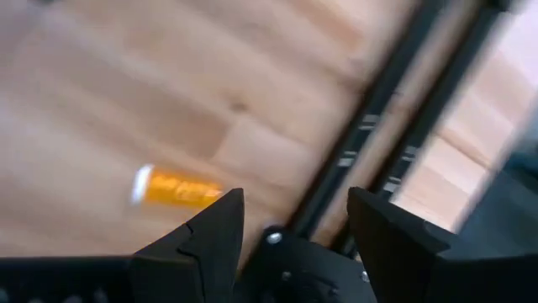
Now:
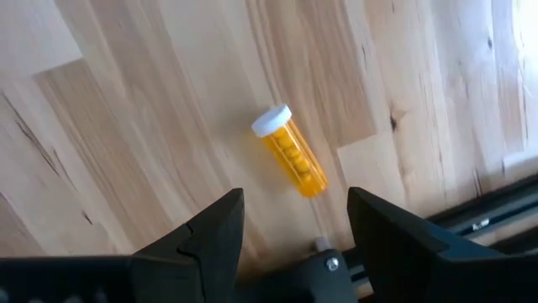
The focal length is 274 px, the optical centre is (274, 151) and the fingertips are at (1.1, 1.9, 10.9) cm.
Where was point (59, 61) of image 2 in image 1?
out of view
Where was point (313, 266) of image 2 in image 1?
[265, 245]
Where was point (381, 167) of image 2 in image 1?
[258, 141]
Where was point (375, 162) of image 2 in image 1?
[251, 143]
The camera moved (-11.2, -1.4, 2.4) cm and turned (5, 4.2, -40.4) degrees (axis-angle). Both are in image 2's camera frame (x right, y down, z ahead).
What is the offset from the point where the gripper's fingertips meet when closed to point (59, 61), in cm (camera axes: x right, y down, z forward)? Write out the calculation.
In image 1: out of view, so can't triangulate
Depth by eye ≈ 16.1 cm
Right of the camera ≈ -12.9 cm
Down from the camera ≈ -5.4 cm
From the fingertips = (right, down, depth) - fingertips = (-12.9, -5.4, 16.1) - (1.1, 1.9, 10.9) = (-14.0, -7.3, 5.2) cm
Between the fingers? no
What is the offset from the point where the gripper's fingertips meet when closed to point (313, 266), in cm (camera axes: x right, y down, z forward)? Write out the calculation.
In image 1: (265, 245)
Lens distortion: small
With the camera's turn undone = (265, 245) rotated by (-5, -4.2, 40.4) degrees = (176, 235)
Shift in x = 176 - 313 = -137 px
Pixels from centre = 176 - 274 = -98 px
Depth = (focal length * move right - pixels from centre * move ahead) / shift = (274 * (-11.2) - (-98) * 2.4) / (-137) = (-3068.8 - (-235.2)) / (-137) = -2833.6 / (-137) = 20.7 cm
Right of the camera = (x - centre x) * depth / focal length = (313 - 274) * 20.7 / 274 = 2.9 cm
Down from the camera = (y - centre y) * depth / focal length = (266 - 151) * 20.7 / 274 = 8.7 cm
From the fingertips = (right, down, depth) - fingertips = (2.9, 8.7, 20.7) - (1.1, 1.9, 10.9) = (1.8, 6.8, 9.8) cm
Between the fingers? no
